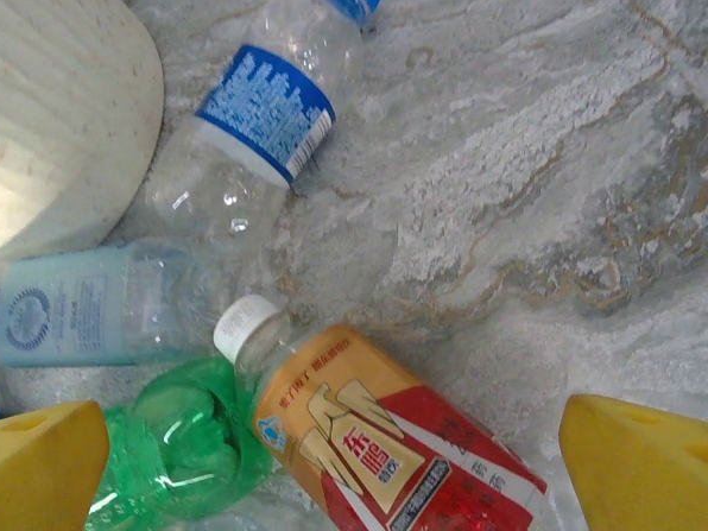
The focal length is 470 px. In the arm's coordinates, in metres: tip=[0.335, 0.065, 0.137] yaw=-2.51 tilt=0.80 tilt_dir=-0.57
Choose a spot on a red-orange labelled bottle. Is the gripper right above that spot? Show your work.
Red-orange labelled bottle: pixel (387, 448)
Going straight down, the gripper lands at: (405, 407)
Error right in the image ≈ -0.005 m
Error up in the image ≈ -0.012 m
Image right, in the arm's axes = (cos(yaw), sin(yaw)) = (cos(-2.51), sin(-2.51)) = (-0.807, -0.590)
Image up, in the arm's axes = (-sin(yaw), cos(yaw)) = (0.590, -0.807)
Move = error right × image right + error up × image up = -0.005 × (-0.807, -0.590) + (-0.012) × (0.590, -0.807) = (-0.003, 0.013) m
Target = tip + move = (0.335, 0.065) + (-0.003, 0.013) = (0.332, 0.078) m
Distance to move = √((-0.003)² + 0.013²) = 0.013 m
Lined up (within 0.02 m)? 0.013 < 0.02, so yes
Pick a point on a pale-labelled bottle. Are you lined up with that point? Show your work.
Pale-labelled bottle: pixel (78, 305)
Going straight down, the gripper lands at: (405, 407)
Error right in the image ≈ -0.140 m
Error up in the image ≈ 0.043 m
Image right, in the arm's axes = (cos(yaw), sin(yaw)) = (cos(-2.51), sin(-2.51)) = (-0.807, -0.590)
Image up, in the arm's axes = (-sin(yaw), cos(yaw)) = (0.590, -0.807)
Move = error right × image right + error up × image up = -0.140 × (-0.807, -0.590) + 0.043 × (0.590, -0.807) = (0.138, 0.048) m
Target = tip + move = (0.335, 0.065) + (0.138, 0.048) = (0.473, 0.113) m
Distance to move = √(0.138² + 0.048²) = 0.146 m
Lined up (within 0.02 m)? 0.146 ≥ 0.02, so no
